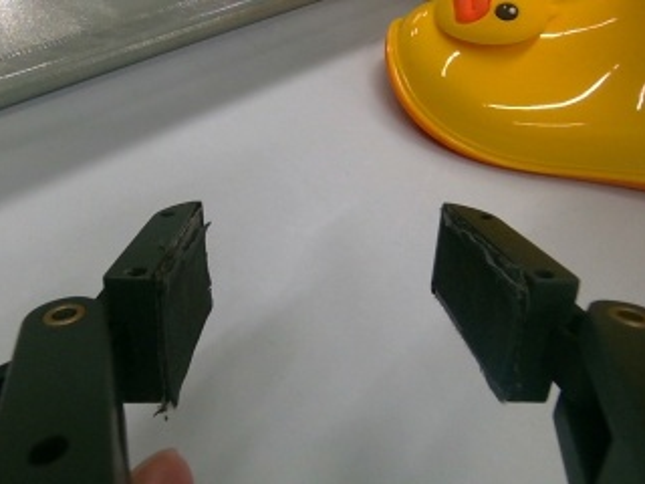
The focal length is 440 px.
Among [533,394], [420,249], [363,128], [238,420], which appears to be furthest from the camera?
[363,128]

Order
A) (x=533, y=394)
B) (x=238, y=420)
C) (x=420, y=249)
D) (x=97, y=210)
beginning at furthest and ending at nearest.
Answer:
(x=420, y=249) > (x=97, y=210) > (x=238, y=420) > (x=533, y=394)

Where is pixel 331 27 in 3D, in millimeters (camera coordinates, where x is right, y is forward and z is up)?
(5, 250, 123)

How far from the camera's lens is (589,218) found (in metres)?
0.202

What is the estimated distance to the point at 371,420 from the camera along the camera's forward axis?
0.430 feet

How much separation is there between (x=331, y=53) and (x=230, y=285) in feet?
0.495

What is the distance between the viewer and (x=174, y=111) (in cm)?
18.7

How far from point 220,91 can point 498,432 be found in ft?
0.576

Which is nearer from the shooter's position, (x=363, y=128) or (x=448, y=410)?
(x=448, y=410)

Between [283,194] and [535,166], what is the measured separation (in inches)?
4.51

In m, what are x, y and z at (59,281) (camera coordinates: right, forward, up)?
(-0.084, 0.134, -0.013)

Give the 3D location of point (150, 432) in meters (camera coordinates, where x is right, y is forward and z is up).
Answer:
(-0.047, 0.116, -0.052)

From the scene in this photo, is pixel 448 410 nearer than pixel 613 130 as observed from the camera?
Yes

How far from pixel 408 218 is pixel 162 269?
4.84 inches

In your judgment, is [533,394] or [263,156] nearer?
[533,394]

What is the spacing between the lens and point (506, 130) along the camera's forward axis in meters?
0.194

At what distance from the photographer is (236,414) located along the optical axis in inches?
4.87

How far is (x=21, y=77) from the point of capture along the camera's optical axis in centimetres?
17.1

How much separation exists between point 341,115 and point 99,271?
12.8 centimetres

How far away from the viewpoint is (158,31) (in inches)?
8.16

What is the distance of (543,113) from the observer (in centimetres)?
19.3

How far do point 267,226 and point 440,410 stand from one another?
3.35 inches

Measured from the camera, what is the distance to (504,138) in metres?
0.195
